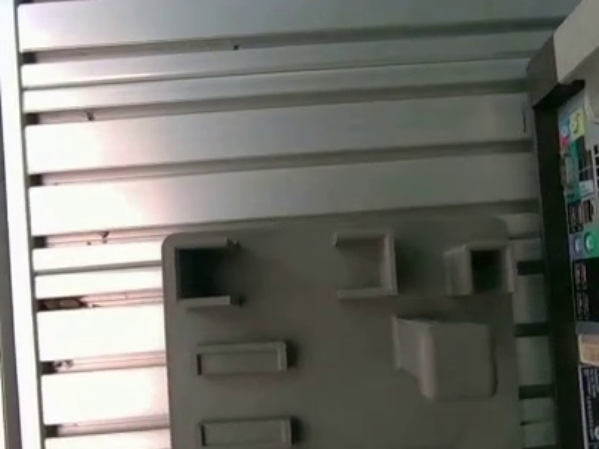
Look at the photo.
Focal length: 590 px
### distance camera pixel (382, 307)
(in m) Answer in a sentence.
Measured from the camera, pixel (382, 307) is 0.360 m away.

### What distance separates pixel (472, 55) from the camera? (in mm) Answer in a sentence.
Relative to the camera, pixel (472, 55) sits at a depth of 385 mm.

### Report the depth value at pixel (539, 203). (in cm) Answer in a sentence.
The camera is separated from pixel (539, 203) by 35.8 cm.

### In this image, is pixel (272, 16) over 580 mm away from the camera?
nope

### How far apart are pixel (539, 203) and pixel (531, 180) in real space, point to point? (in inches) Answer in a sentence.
Pixel (539, 203) and pixel (531, 180) are 0.8 in apart.

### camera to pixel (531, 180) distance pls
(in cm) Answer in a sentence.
Looking through the camera, pixel (531, 180) is about 37.2 cm away.

